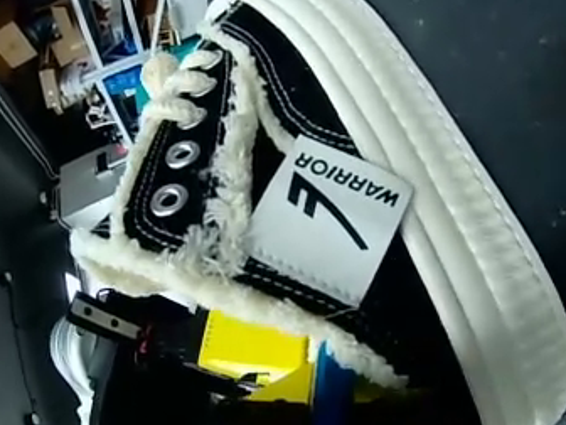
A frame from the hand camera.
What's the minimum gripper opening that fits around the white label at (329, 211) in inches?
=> 1.3
